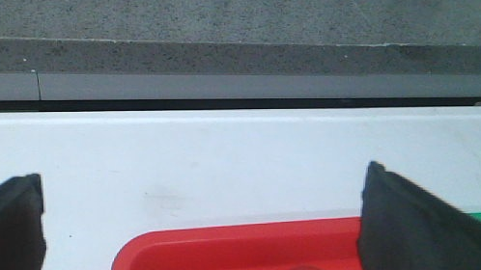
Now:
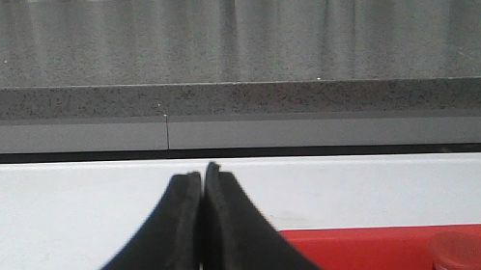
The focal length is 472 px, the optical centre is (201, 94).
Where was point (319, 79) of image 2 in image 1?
[208, 40]
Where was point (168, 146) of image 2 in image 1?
[41, 97]
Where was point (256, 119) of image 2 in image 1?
[139, 75]
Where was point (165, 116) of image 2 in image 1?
[34, 71]
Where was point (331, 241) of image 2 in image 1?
[198, 247]
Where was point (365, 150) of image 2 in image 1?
[248, 106]
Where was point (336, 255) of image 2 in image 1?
[201, 258]
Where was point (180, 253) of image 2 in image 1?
on the gripper
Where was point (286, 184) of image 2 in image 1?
[165, 151]
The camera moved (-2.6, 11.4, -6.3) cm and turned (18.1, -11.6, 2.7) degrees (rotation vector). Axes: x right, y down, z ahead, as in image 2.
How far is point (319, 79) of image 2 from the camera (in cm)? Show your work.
In image 1: (208, 40)
Lens distortion: small
Corrected for the turn = (208, 40) rotated by (-18.1, 11.6, -2.7) degrees = (308, 189)
Disparity in y = 189 − 79 = 110 px
Pixels from centre = 189 − 94 = 95 px
Depth = (focal length × move down − pixels from centre × move ahead) ÷ disparity = (472 × 11.4 − 95 × (-6.3)) ÷ 110 = (5380.8 − (-598.5)) ÷ 110 = 5979.3 ÷ 110 = 54.4 cm
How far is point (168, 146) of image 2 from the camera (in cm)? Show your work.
In image 1: (41, 97)
Lens distortion: small
Corrected for the turn = (41, 97) rotated by (-18.1, 11.6, -2.7) degrees = (141, 254)
Disparity in y = 254 − 146 = 108 px
Pixels from centre = 254 − 94 = 160 px
Depth = (focal length × move down − pixels from centre × move ahead) ÷ disparity = (472 × 11.4 − 160 × (-6.3)) ÷ 108 = (5380.8 − (-1008)) ÷ 108 = 6388.8 ÷ 108 = 59.2 cm
